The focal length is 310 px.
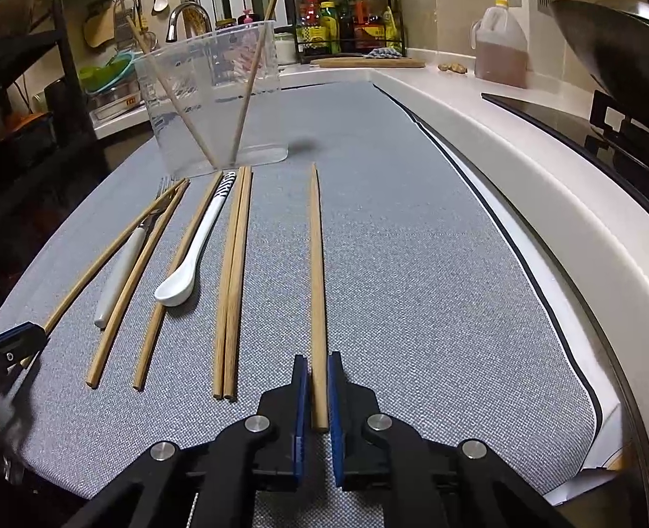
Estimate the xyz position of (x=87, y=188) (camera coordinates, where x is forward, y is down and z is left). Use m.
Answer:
(0.760, -0.267, 0.769)

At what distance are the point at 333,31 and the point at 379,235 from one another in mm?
1122

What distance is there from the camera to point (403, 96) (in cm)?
42.5

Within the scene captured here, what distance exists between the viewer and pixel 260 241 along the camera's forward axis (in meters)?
0.203

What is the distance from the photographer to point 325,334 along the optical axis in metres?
0.143

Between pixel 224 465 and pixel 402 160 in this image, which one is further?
pixel 402 160

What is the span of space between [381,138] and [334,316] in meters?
0.263

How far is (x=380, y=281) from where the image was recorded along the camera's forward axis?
166 millimetres

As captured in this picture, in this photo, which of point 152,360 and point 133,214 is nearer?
point 152,360

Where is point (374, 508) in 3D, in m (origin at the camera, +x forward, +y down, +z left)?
(0.081, 0.084, -0.018)

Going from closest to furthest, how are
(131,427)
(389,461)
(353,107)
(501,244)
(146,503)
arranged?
1. (146,503)
2. (389,461)
3. (131,427)
4. (501,244)
5. (353,107)

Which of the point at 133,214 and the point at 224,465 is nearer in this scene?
the point at 224,465

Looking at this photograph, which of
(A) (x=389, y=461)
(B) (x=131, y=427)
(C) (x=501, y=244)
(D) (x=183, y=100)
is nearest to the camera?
(A) (x=389, y=461)

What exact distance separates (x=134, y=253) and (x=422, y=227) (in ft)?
0.689

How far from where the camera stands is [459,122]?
0.840 feet

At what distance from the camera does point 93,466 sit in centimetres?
8.8

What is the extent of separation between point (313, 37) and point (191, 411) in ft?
3.929

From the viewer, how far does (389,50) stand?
30.18 inches

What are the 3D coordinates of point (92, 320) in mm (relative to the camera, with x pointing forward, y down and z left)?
(161, 34, 157)

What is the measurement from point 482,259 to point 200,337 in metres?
0.170

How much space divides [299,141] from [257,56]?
12.9cm

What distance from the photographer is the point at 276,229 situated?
212 mm

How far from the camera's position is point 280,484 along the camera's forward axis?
0.057 meters
